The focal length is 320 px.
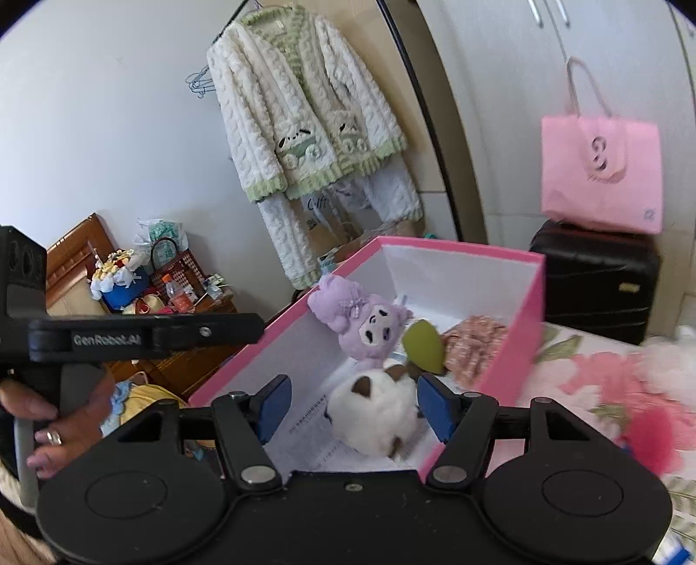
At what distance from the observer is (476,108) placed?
731mm

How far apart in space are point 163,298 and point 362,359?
1091mm

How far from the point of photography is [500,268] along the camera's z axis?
0.958ft

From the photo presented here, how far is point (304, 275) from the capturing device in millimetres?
1070

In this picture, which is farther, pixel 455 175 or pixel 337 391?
pixel 455 175

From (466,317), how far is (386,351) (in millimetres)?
106

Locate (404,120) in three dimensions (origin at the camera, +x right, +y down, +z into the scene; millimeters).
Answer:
(183, -664, 1005)

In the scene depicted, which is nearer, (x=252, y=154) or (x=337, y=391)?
(x=337, y=391)

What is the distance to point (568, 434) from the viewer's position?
0.068 metres

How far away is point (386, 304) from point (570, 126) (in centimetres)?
66.6

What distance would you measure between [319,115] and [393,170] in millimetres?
355

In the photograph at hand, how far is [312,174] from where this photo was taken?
0.895m

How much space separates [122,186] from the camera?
1.047 meters

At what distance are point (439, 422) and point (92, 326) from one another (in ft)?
0.477

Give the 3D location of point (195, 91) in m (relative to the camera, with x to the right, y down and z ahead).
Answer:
(-0.627, -0.859, 0.966)

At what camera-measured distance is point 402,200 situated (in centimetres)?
117.0

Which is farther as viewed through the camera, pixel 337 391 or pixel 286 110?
pixel 286 110

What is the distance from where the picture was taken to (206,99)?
1.140 meters

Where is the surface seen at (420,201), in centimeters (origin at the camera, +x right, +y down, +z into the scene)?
(26.5, -41.7, 120.8)

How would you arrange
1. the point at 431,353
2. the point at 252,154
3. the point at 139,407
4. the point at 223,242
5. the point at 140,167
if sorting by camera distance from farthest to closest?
the point at 223,242 > the point at 140,167 > the point at 139,407 > the point at 252,154 > the point at 431,353

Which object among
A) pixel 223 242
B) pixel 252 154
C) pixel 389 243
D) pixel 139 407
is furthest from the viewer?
pixel 223 242

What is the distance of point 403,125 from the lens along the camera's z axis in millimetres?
1021

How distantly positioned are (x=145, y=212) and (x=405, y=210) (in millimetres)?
1096
